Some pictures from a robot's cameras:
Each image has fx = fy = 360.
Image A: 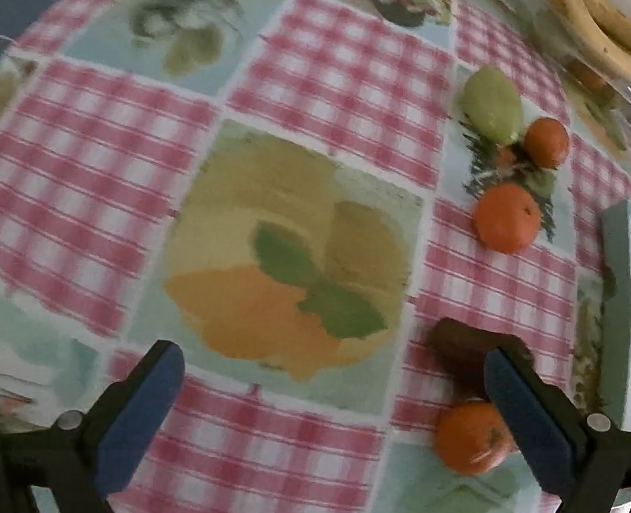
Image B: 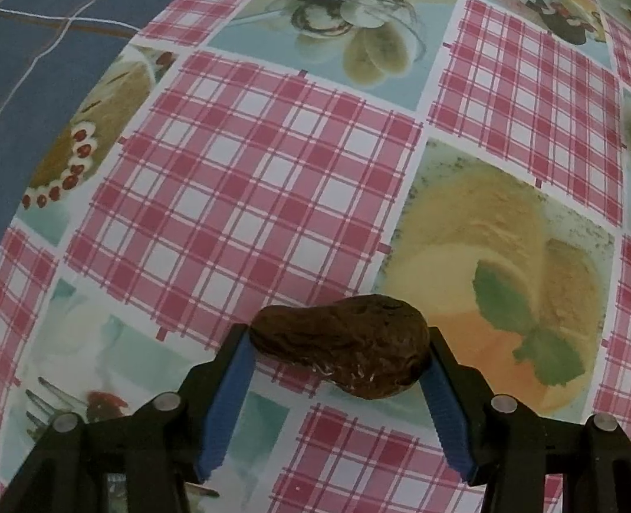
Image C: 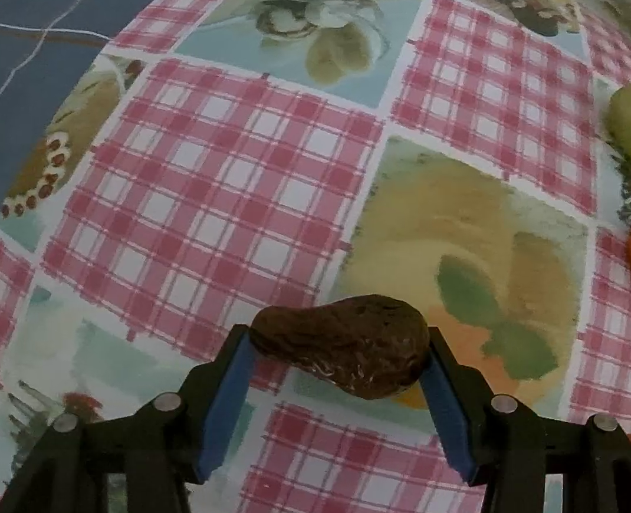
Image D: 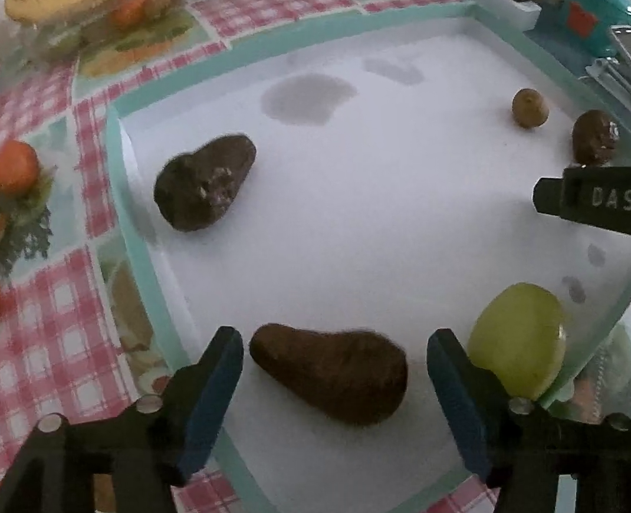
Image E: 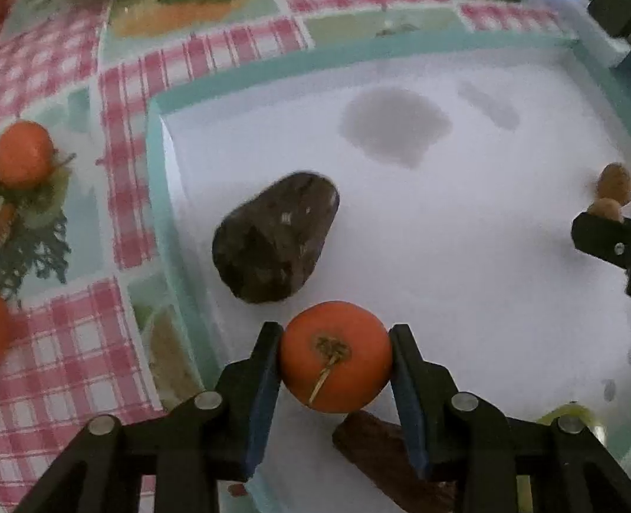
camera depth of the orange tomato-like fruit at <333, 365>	9.8 cm
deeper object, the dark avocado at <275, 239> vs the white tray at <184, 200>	The white tray
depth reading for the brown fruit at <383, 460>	10.8 cm
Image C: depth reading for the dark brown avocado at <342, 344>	10.5 cm
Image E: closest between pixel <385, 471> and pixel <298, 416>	Pixel <385, 471>
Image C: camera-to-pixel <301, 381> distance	12.7 cm
